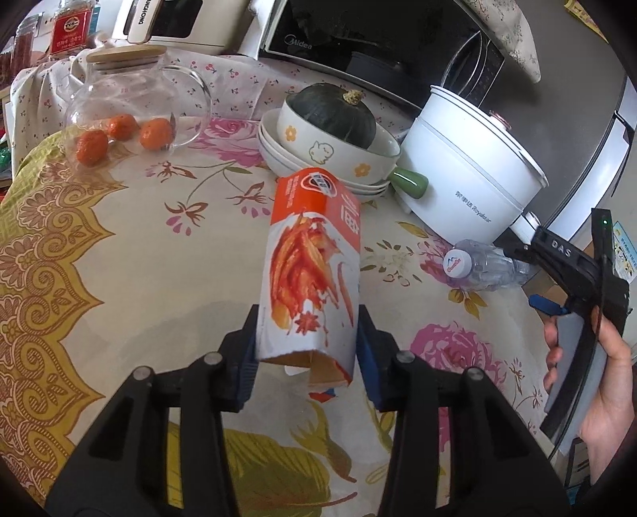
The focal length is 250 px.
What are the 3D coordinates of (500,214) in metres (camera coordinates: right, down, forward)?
(0.249, -0.046, 0.243)

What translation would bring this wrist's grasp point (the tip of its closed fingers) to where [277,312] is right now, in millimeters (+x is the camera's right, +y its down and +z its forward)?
(-11, -12, -45)

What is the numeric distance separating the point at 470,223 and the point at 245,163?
0.939 ft

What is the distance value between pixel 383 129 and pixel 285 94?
159 millimetres

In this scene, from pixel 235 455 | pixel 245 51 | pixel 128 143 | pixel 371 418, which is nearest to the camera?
pixel 235 455

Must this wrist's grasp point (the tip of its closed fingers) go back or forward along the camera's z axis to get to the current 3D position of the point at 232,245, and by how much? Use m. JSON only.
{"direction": "forward", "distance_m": 0.053}

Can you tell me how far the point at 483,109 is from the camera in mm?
370

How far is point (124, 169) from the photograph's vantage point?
189 millimetres

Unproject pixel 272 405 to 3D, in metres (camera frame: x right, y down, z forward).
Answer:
(-0.020, 0.088, 0.118)

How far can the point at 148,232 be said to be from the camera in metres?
0.160

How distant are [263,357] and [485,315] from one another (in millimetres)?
296

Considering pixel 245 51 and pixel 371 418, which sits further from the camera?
pixel 245 51

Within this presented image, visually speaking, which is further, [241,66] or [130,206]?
[241,66]

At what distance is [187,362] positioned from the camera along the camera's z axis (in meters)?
0.116

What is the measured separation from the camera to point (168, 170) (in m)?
0.211

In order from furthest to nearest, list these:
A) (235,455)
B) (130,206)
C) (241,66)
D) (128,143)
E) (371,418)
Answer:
(241,66)
(128,143)
(130,206)
(371,418)
(235,455)

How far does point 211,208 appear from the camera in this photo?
19.9cm

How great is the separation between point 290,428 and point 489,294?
1.056ft

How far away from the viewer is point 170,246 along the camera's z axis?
0.527ft

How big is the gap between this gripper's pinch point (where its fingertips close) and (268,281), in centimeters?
4.2

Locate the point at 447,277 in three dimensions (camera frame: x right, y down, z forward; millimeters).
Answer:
(170, 33, 262)

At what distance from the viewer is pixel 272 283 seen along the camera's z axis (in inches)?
3.75

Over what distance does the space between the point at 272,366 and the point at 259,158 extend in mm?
236

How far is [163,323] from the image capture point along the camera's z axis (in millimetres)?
125

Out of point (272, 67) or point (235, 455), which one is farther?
point (272, 67)

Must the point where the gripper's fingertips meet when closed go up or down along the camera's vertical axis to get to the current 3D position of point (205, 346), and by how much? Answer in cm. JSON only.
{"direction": "down", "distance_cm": 2.2}

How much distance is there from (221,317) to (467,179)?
11.43 inches
